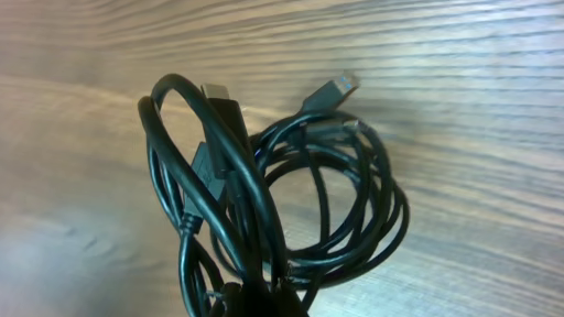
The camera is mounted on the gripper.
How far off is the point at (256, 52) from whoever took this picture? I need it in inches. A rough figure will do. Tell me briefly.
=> Looks like 11 inches.
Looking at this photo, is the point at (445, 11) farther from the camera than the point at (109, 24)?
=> No.
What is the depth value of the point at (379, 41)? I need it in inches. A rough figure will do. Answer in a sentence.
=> I'd say 10 inches.
